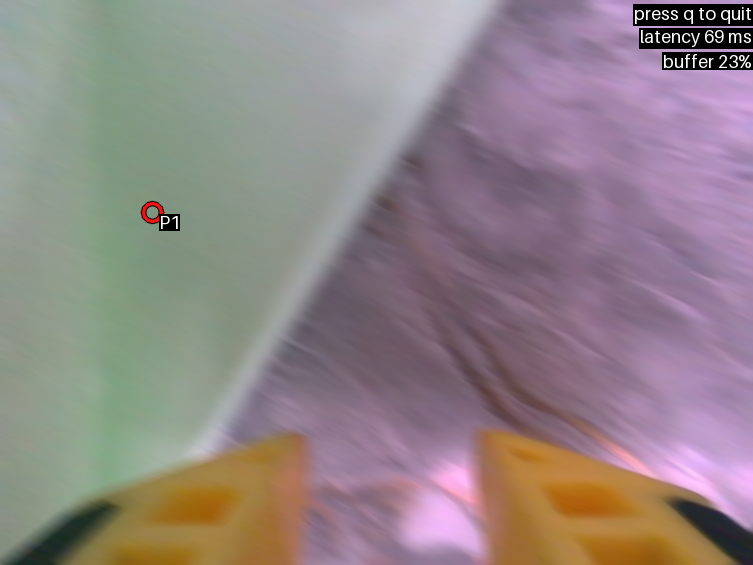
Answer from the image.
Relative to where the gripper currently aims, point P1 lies 5.8 cm left and 3.9 cm up.
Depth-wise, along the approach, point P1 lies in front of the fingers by 4.0 cm.
